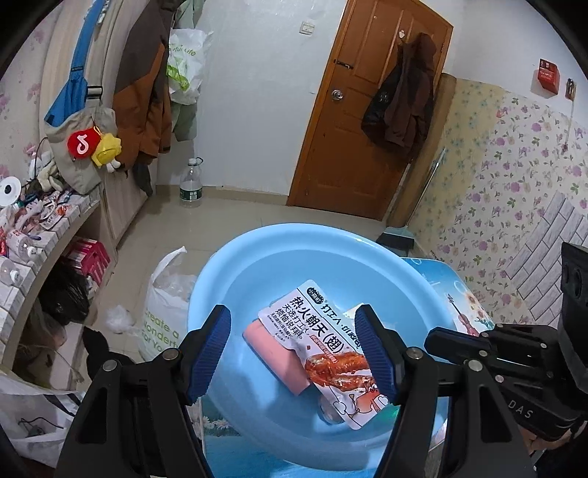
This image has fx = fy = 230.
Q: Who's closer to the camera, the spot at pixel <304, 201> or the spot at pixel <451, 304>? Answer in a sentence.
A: Between the spot at pixel <451, 304> and the spot at pixel <304, 201>, the nearer to the camera turns out to be the spot at pixel <451, 304>.
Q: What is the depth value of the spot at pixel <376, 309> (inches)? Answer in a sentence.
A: The spot at pixel <376, 309> is at a depth of 10.8 in.
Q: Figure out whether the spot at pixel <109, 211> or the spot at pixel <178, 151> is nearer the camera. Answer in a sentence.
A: Between the spot at pixel <178, 151> and the spot at pixel <109, 211>, the one that comes first in depth is the spot at pixel <109, 211>.
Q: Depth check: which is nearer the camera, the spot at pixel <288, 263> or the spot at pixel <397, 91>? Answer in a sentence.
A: Out of the spot at pixel <288, 263> and the spot at pixel <397, 91>, closest to the camera is the spot at pixel <288, 263>.
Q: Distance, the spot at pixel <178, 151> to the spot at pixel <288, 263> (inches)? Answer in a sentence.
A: The real-world distance between the spot at pixel <178, 151> and the spot at pixel <288, 263> is approximately 56.6 in.
